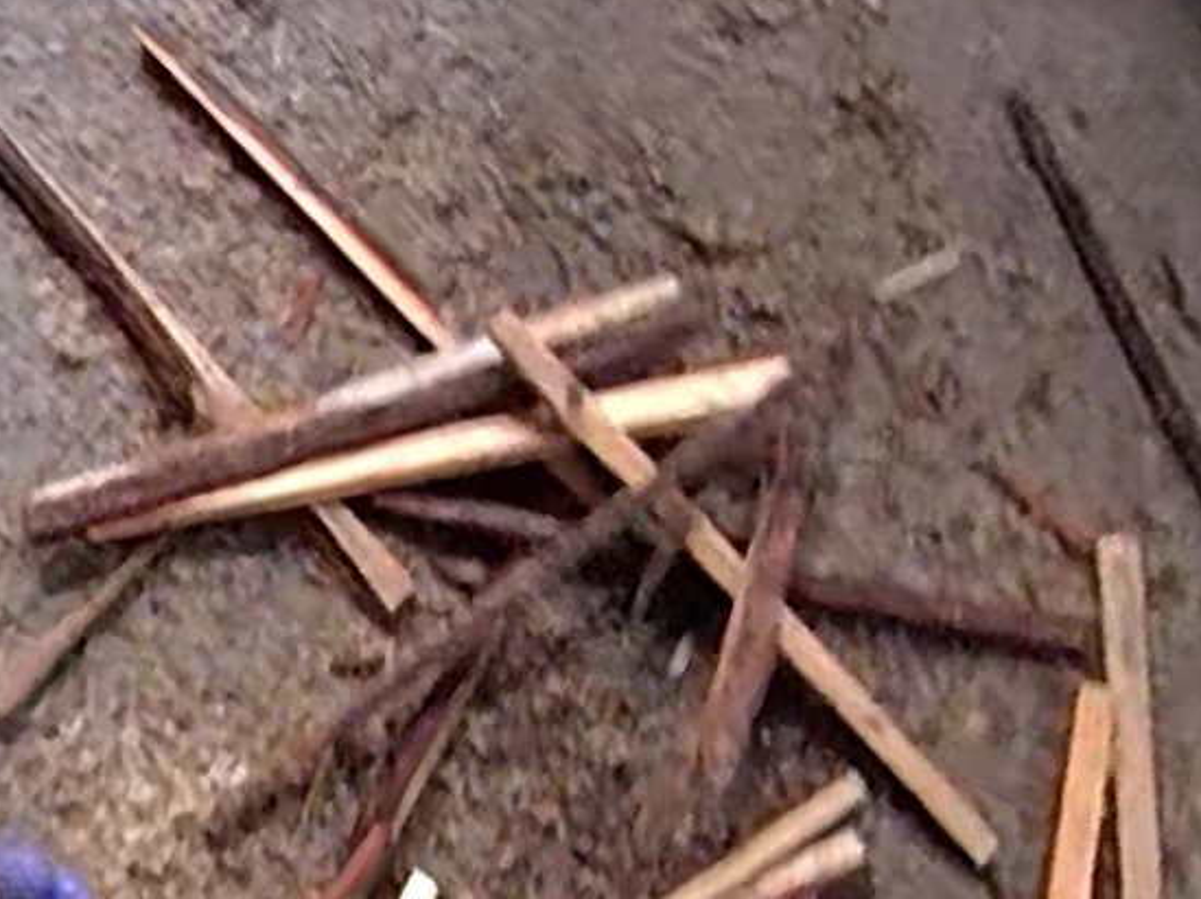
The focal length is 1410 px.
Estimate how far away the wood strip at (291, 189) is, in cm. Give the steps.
Edges: (139, 25), (449, 347)
Real size: about 32.3 cm
Apparent size = sqrt((449 - 139)^2 + (347 - 25)^2) = 447 px
Distance from the camera = focal length * real size / apparent size = 1410 * 32.3 / 447 = 101.9 cm
